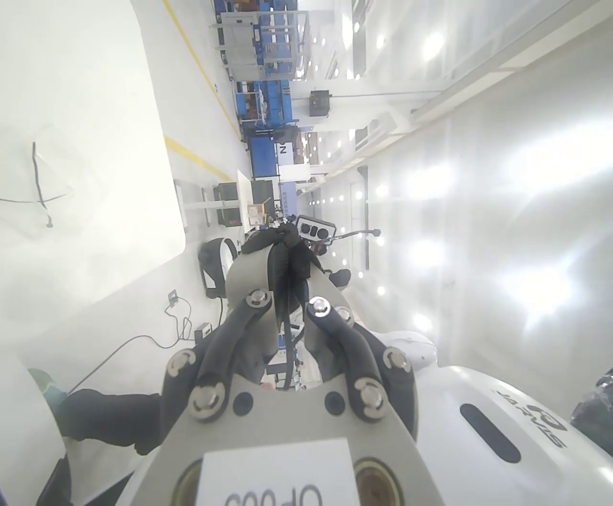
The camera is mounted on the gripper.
### If I'm looking through this camera, how far away is the spot at pixel (x=329, y=193)?
Roughly 711.1cm

### From where the camera stands, is the spot at pixel (x=174, y=211) or the spot at pixel (x=80, y=138) closer?
The spot at pixel (x=80, y=138)

### Does the spot at pixel (x=159, y=162) lie beyond 24cm of the camera? True or false?
True

